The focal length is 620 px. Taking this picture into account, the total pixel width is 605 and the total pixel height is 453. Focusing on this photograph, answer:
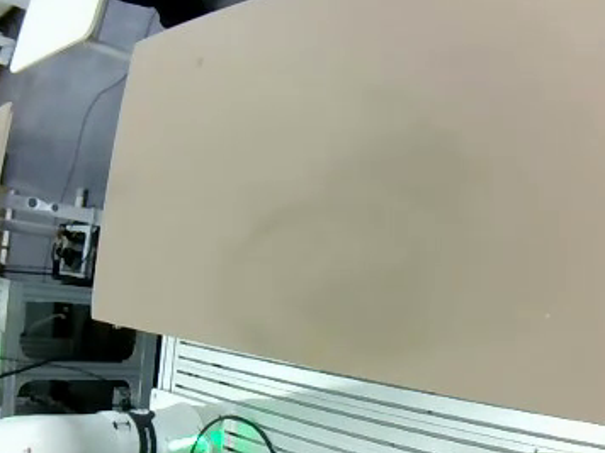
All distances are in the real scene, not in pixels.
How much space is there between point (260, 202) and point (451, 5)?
15.70 inches

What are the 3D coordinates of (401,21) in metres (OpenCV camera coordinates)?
(0.134, -0.287, 0.818)

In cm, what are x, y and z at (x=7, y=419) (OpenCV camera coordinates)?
(-47.1, 29.3, 86.7)

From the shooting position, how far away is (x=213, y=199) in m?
1.01

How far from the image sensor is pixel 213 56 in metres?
1.09

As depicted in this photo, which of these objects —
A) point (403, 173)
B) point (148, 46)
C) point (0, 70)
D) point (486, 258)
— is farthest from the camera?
point (0, 70)

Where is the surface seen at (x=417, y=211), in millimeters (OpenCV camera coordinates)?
(140, -20, 749)

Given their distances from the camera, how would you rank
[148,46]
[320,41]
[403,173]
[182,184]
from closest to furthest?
[403,173], [320,41], [182,184], [148,46]

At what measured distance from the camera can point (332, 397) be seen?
95.1 centimetres

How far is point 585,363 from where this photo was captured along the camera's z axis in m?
0.58

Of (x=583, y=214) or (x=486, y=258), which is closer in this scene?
(x=583, y=214)

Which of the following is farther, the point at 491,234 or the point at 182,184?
the point at 182,184

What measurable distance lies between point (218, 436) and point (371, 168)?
1.982 ft

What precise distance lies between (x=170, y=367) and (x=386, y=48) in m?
0.77

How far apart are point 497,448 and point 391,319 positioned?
0.767 ft

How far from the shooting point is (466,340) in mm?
674

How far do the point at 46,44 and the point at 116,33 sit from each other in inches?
75.12

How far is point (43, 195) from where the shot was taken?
12.110ft

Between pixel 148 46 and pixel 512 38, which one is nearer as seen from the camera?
pixel 512 38

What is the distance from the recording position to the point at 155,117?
117.1cm

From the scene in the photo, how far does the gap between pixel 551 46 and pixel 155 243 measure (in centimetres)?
74.4

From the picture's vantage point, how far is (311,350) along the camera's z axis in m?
0.82

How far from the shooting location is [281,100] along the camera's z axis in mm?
942
